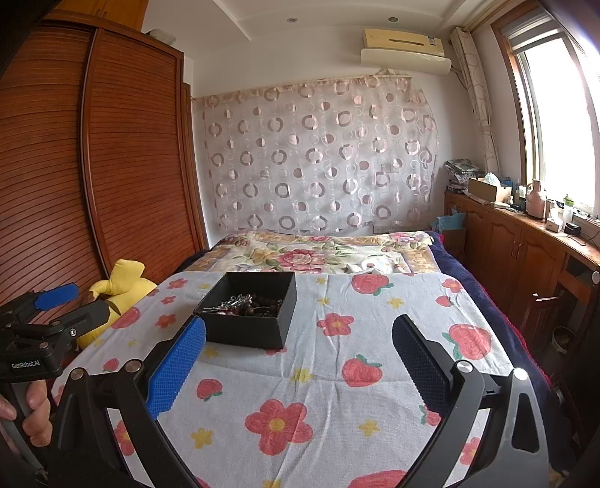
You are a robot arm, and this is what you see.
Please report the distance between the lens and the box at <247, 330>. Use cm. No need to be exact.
29
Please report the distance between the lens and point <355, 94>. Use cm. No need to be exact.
169
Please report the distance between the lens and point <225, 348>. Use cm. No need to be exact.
30
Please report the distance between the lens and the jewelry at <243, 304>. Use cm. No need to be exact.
35
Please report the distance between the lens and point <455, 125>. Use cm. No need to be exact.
160
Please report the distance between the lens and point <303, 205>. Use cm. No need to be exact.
217
